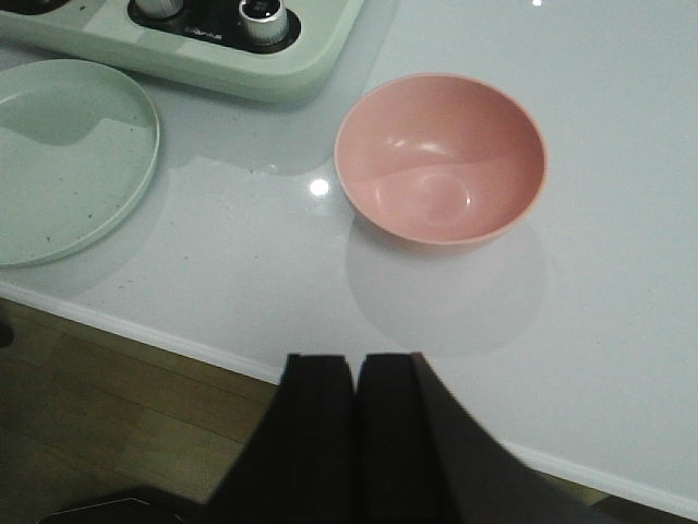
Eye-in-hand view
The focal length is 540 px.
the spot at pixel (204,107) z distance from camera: 44 cm
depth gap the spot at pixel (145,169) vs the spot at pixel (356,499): 33 cm
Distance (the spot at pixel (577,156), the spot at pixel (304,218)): 21 cm
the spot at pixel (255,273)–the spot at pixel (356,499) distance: 30 cm
